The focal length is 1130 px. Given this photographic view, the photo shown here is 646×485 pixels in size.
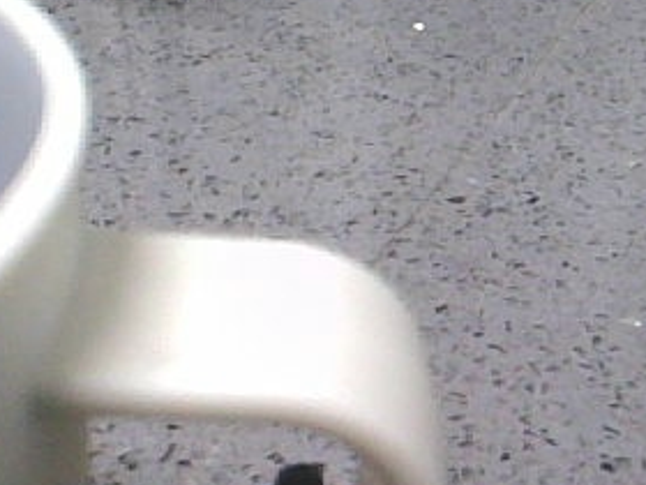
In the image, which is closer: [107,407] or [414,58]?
[107,407]

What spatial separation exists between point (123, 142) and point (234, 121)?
27 mm

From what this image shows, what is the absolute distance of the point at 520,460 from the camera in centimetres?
18.1

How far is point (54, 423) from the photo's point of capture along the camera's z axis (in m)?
0.077

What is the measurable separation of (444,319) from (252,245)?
0.418 feet

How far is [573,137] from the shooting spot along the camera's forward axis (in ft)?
0.875

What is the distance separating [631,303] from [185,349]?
15.6cm

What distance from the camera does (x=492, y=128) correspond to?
26.9 centimetres

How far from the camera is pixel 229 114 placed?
10.69 inches

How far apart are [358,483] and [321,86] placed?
0.205m

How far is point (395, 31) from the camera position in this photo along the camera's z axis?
1.024ft

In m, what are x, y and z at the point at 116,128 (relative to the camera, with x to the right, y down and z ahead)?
(-0.048, -0.027, 0.264)

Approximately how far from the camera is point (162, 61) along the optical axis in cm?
29.4

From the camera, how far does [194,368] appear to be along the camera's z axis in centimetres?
7.4

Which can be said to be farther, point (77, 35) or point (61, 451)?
point (77, 35)

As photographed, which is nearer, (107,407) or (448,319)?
(107,407)

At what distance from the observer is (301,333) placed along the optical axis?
0.077 meters

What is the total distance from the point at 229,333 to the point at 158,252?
0.41 inches

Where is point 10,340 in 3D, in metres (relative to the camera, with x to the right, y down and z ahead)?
(-0.018, 0.006, 0.067)

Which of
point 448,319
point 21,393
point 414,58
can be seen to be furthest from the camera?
point 414,58

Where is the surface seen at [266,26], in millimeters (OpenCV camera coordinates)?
(-16, -60, 313)

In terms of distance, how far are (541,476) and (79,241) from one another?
117mm

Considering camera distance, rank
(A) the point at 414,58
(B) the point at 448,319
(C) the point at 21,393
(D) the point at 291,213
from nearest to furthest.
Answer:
(C) the point at 21,393 < (B) the point at 448,319 < (D) the point at 291,213 < (A) the point at 414,58
